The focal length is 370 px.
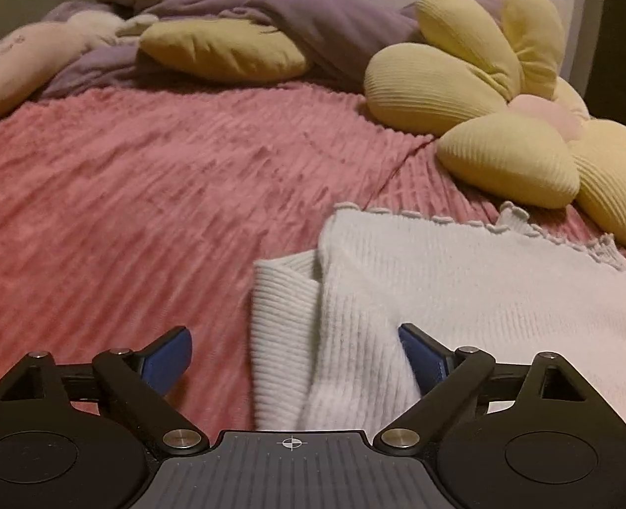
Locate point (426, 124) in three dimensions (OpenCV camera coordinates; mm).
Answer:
(136, -153, 409)

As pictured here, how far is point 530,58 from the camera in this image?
437mm

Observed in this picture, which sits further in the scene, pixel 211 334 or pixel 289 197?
pixel 289 197

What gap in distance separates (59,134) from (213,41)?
26.1 centimetres

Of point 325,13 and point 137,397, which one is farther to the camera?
point 325,13

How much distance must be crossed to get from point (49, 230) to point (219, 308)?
5.90 inches

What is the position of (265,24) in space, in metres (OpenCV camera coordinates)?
(-0.077, -0.398, 0.549)

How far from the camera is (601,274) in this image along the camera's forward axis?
22.6 centimetres

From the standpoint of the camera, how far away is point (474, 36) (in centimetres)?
40.7

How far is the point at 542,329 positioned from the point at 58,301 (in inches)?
10.83

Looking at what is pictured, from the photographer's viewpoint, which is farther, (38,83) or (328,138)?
(38,83)

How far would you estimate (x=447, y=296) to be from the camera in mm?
187

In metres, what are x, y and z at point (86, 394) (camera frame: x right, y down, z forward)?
(-0.061, 0.039, 0.083)

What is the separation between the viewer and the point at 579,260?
23.8 centimetres

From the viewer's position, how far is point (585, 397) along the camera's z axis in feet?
0.226

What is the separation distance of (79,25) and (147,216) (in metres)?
0.602

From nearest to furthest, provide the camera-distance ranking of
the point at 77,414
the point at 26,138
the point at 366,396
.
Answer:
the point at 77,414
the point at 366,396
the point at 26,138

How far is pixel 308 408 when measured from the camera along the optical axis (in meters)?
0.125

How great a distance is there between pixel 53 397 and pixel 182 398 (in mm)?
94

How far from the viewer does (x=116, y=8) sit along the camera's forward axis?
25.76 inches

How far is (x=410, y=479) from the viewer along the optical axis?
0.171ft

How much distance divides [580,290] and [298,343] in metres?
0.200

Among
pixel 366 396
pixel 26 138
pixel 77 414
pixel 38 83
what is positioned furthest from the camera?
pixel 38 83
